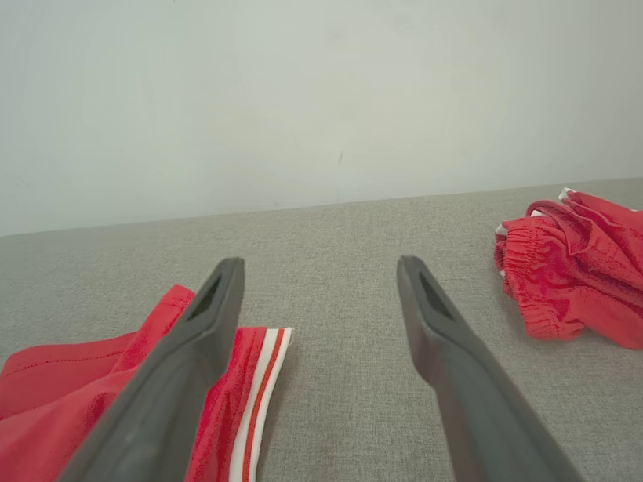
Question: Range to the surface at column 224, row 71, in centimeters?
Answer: approx. 51 centimeters

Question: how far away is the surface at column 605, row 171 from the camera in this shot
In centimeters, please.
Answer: approx. 51 centimeters

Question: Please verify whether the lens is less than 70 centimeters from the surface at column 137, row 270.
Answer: yes

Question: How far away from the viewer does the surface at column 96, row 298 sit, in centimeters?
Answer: approx. 34 centimeters

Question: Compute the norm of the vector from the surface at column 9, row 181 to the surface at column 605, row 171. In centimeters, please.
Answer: approx. 95 centimeters

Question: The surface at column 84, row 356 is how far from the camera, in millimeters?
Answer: approx. 265 millimeters

